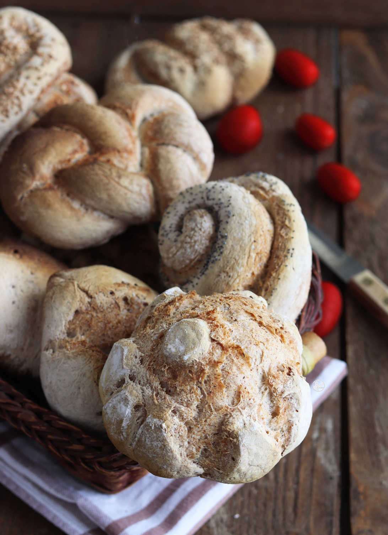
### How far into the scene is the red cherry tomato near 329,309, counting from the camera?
Close to 42.7 cm.

